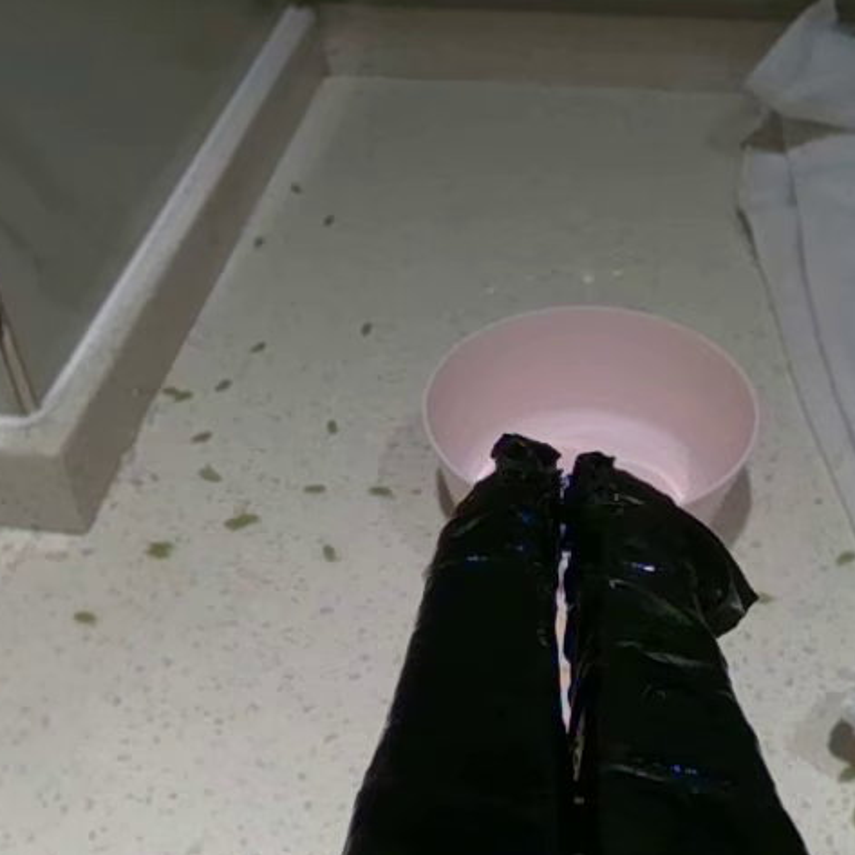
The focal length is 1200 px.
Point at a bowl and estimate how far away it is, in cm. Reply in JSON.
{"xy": [575, 375], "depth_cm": 46.3}
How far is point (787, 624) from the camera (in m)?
0.405
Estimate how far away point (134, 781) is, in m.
0.366
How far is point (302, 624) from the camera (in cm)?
40.7
